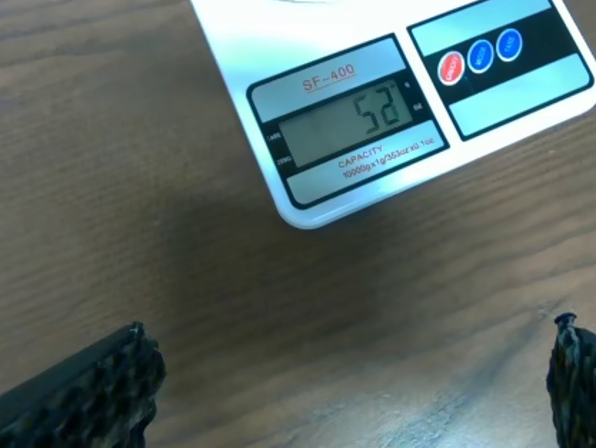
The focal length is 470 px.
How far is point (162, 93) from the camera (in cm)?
21.0
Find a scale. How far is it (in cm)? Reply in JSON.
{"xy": [402, 53], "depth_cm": 19.7}
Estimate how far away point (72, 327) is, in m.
0.179
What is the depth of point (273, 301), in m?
0.184
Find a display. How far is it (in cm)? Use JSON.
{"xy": [370, 112], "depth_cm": 19.1}
